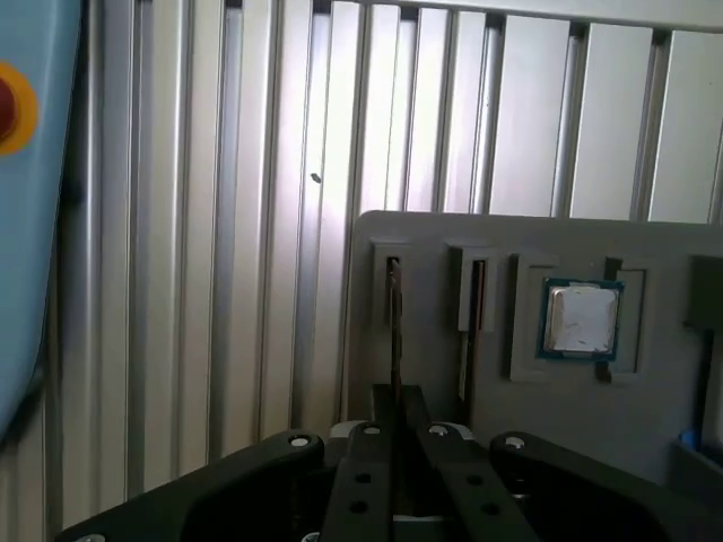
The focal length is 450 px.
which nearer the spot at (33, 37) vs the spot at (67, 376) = the spot at (33, 37)
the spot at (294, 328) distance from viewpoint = 212 mm
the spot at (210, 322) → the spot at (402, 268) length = 94 mm
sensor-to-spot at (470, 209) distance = 208 mm
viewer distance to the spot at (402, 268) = 198 mm
